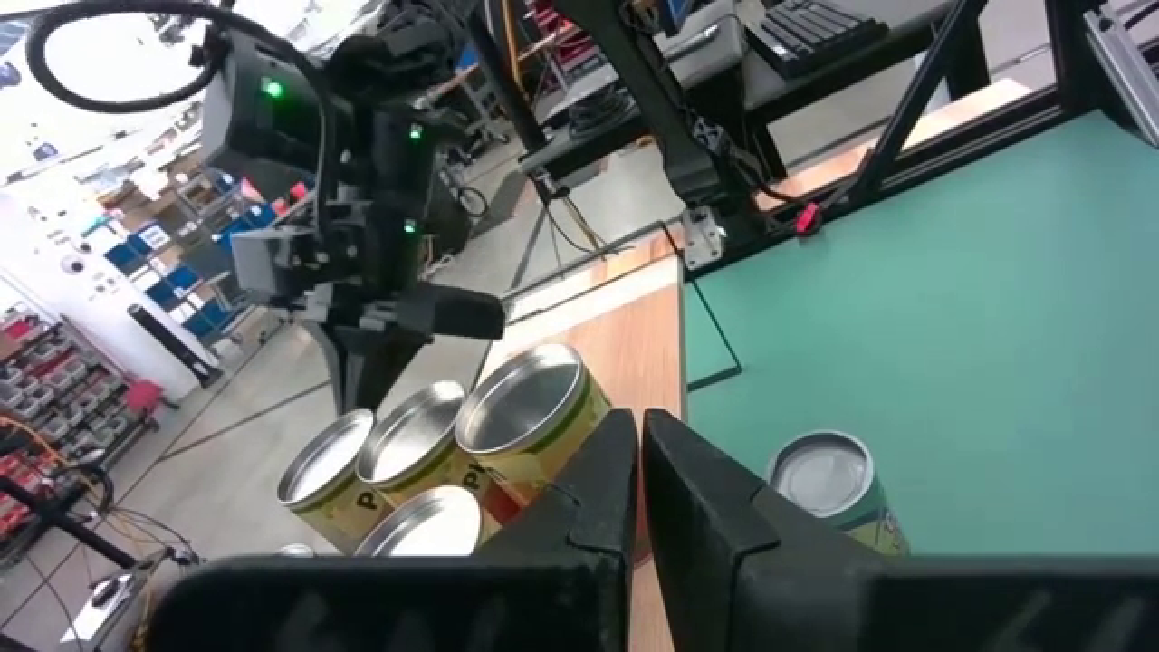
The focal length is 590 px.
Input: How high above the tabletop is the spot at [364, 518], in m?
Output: 0.227 m
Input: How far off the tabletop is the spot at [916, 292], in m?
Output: 0.000 m
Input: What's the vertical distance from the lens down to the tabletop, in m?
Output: 0.376 m
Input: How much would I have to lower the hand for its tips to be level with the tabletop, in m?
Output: 0.307 m
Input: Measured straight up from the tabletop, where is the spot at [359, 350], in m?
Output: 0.273 m
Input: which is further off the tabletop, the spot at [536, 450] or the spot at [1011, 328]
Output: the spot at [536, 450]
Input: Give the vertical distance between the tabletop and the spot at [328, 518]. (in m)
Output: 0.239 m
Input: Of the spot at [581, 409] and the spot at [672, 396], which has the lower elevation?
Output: the spot at [672, 396]
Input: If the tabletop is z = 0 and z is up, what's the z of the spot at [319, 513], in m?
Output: 0.244 m
